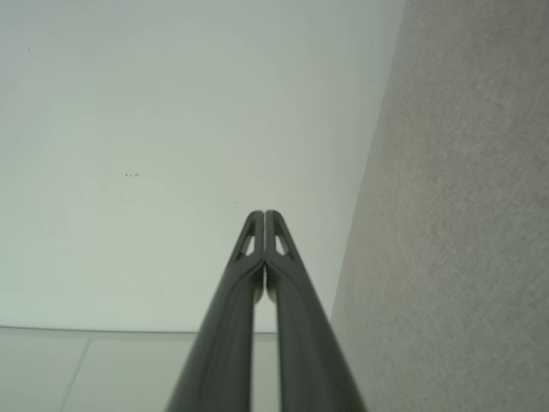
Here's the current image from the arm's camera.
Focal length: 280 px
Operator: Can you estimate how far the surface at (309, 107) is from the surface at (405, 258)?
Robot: 38.9 cm
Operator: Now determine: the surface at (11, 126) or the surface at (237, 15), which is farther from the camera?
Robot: the surface at (11, 126)
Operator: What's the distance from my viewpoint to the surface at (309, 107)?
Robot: 57.5 cm
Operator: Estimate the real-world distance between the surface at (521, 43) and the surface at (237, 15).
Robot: 45.3 cm
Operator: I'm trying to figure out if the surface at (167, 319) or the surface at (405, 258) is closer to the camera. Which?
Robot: the surface at (405, 258)
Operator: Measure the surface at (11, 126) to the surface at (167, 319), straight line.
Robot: 79.3 cm
